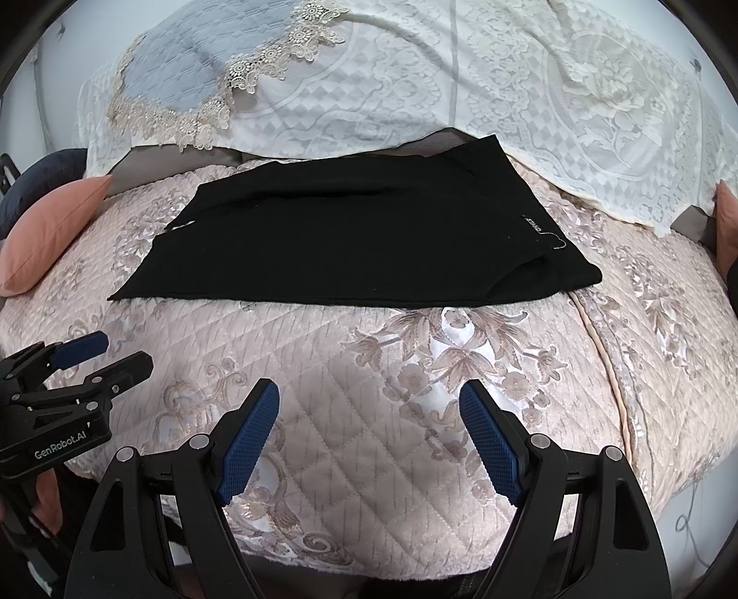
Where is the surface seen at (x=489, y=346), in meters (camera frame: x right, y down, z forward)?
(0.097, 0.029, 0.208)

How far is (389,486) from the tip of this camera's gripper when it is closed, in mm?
76

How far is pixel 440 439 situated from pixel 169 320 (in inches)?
10.43

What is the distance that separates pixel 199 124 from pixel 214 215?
13.26 inches

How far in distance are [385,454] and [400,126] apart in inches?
20.15

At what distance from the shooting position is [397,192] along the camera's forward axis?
13.77 inches

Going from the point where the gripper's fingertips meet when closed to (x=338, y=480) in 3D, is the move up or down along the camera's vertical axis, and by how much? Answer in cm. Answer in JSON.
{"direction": "down", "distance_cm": 6.9}

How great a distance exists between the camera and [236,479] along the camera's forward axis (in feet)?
0.22

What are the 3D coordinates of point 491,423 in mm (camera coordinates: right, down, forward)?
(42, 38, 83)

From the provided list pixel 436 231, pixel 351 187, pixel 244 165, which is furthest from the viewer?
pixel 244 165

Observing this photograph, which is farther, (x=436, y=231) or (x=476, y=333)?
(x=436, y=231)

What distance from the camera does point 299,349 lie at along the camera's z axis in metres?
0.21

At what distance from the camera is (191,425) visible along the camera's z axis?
16.8 centimetres

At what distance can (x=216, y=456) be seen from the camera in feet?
0.22

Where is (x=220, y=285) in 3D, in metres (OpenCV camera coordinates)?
(-0.148, -0.024, 0.259)

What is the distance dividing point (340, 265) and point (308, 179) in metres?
0.20

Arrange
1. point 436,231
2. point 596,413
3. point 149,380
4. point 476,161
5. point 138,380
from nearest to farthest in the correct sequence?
point 138,380 → point 596,413 → point 149,380 → point 436,231 → point 476,161

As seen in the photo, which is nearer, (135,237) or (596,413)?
(596,413)

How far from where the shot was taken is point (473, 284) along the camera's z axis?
0.24 metres

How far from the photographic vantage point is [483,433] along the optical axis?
89 millimetres

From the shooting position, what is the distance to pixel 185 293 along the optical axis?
0.26 meters

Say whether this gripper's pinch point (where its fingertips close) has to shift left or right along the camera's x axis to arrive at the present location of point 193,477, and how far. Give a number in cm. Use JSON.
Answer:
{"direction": "left", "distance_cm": 4.7}

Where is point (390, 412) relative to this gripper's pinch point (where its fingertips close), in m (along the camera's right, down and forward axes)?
(0.015, 0.032, 0.050)

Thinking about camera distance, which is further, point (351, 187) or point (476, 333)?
point (351, 187)

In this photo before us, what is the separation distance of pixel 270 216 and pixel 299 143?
25.5cm

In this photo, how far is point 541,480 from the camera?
55mm

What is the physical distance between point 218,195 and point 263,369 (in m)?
0.36
